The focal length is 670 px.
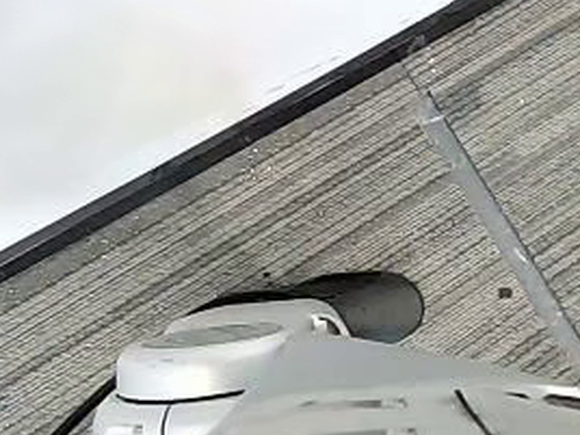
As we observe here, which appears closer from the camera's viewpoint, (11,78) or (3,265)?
(11,78)

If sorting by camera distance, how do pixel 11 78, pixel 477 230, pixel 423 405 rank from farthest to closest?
pixel 477 230 → pixel 11 78 → pixel 423 405

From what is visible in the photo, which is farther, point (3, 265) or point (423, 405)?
point (3, 265)

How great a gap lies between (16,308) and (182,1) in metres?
0.320

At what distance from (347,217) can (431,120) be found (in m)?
0.122

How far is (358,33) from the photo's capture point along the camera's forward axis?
59.4 cm

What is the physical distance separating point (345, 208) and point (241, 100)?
0.445ft

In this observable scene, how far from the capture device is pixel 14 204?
58.5cm

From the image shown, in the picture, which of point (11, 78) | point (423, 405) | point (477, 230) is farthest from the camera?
point (477, 230)

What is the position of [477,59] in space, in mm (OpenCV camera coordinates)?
(180, -154, 620)

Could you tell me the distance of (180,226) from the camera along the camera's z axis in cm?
62.5

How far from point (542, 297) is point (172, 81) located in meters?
0.381

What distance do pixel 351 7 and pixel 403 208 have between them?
0.624 ft

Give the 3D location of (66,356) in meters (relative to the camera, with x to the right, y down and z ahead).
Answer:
(-0.185, 0.113, 0.627)

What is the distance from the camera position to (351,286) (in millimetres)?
610

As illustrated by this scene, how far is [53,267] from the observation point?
629 millimetres

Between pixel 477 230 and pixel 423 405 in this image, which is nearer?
pixel 423 405

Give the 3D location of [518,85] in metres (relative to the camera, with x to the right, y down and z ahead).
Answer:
(0.221, -0.129, 0.618)

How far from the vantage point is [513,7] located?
24.44 inches

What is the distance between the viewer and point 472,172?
0.617 metres

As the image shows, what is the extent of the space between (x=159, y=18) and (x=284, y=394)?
14.46 inches

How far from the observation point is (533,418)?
11.7 cm

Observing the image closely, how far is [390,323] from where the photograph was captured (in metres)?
0.605
